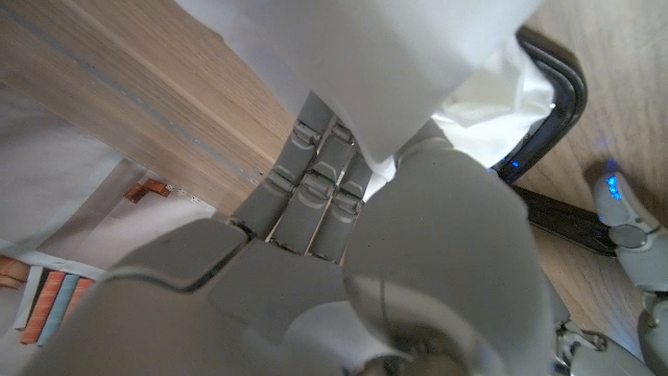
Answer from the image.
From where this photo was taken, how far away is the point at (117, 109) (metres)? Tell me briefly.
The distance from the camera to the point at (117, 109) is 0.194 m.
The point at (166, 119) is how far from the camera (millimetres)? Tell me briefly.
The depth of the point at (166, 119) is 183 mm.
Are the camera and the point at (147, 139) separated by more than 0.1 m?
Yep
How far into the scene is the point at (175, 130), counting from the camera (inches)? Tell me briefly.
The distance between the lens and the point at (175, 130) is 7.5 in.
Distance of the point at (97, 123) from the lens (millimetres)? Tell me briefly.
The point at (97, 123) lies at roughly 224 mm from the camera.
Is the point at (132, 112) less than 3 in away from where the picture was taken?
Nope
